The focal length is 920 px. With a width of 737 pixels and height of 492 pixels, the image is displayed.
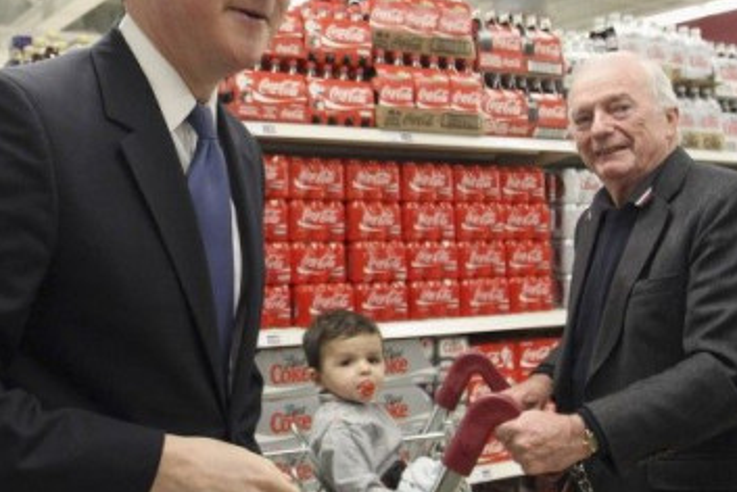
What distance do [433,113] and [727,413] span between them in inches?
72.2

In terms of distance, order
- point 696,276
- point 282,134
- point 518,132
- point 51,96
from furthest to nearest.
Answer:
point 518,132, point 282,134, point 696,276, point 51,96

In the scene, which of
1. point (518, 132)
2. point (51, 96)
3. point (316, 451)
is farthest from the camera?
point (518, 132)

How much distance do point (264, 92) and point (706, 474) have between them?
181 cm

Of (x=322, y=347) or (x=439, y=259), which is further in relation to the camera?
(x=439, y=259)

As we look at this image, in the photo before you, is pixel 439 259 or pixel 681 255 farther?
pixel 439 259

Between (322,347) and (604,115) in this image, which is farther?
(322,347)

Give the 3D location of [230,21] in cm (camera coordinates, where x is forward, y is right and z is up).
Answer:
(117, -18, 29)

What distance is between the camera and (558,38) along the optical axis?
426 cm

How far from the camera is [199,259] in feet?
3.61

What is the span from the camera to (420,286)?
3692 mm

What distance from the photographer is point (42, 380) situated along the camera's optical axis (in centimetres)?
104

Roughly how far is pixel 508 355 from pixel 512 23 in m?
1.42

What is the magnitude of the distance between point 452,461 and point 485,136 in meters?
2.43

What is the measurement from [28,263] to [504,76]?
330 cm

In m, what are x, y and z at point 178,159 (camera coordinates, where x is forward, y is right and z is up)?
(1.14, -0.24, 0.11)

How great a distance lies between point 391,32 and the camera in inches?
142

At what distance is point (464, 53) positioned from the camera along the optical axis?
12.6 ft

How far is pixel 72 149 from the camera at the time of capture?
3.39 ft

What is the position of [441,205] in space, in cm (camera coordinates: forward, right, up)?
(382, 28, 17)

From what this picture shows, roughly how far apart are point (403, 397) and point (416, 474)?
3.17 ft

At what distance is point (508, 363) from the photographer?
13.2 ft

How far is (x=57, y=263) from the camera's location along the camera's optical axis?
102 centimetres
